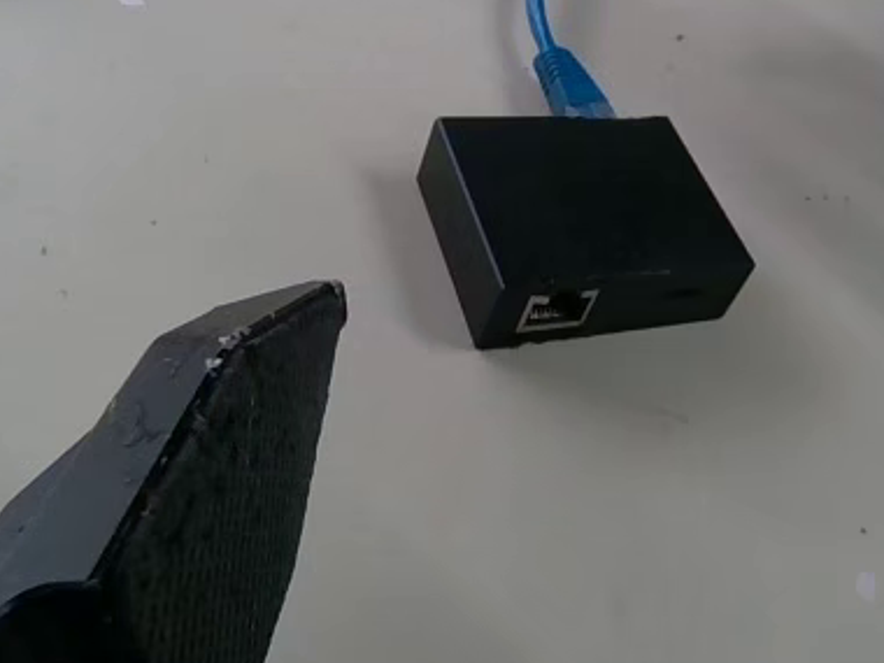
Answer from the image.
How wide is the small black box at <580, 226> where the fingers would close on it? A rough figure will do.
6cm
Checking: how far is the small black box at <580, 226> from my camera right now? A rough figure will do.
17cm
